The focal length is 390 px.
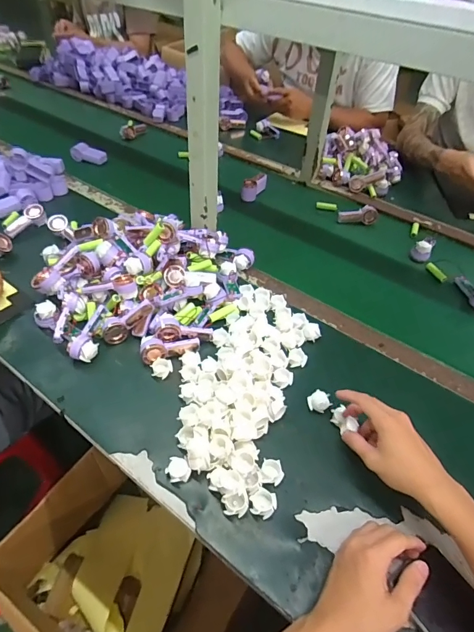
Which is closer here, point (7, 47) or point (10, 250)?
point (10, 250)

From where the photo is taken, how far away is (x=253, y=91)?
1.290 metres

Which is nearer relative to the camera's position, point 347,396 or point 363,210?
point 347,396

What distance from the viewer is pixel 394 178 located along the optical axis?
1.066 m

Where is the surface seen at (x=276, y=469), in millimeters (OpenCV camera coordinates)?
(52, 200, 509)

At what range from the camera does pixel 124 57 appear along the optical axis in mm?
1497

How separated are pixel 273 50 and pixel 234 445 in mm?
1426

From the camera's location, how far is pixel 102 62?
150.2 cm

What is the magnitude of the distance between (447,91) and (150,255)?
100.5 cm

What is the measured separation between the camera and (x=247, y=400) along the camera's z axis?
0.549m

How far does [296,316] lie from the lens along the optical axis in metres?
0.691

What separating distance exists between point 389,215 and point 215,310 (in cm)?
54.0

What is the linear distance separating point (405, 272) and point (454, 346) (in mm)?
193

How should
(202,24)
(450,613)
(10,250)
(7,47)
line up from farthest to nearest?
(7,47) → (10,250) → (202,24) → (450,613)

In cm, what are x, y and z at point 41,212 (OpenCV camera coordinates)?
(-42.8, -22.6, 85.8)

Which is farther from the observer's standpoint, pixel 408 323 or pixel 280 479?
pixel 408 323

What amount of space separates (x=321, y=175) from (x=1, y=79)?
1344mm

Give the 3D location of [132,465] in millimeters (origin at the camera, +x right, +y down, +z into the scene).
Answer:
(-137, 196, 516)

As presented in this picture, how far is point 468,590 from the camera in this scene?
1.412ft

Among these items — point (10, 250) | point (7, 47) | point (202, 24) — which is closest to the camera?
point (202, 24)

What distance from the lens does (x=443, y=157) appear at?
101.1 cm

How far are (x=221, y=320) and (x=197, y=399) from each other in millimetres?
166

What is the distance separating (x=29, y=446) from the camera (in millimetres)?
1011
